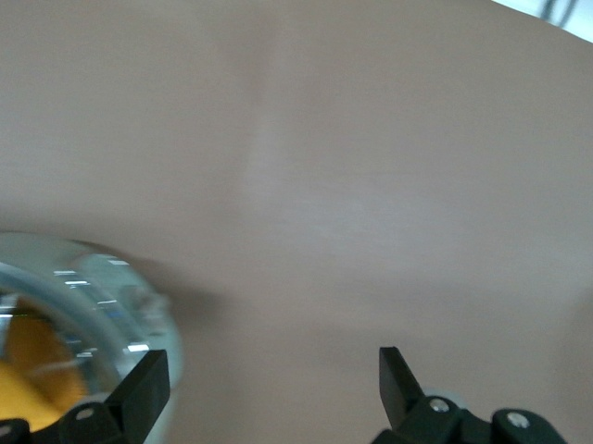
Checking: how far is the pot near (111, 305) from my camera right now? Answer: Around 23.8 cm
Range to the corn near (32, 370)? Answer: Around 22.2 cm
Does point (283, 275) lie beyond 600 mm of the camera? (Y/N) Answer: N
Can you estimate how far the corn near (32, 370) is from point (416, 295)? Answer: Around 34.6 cm
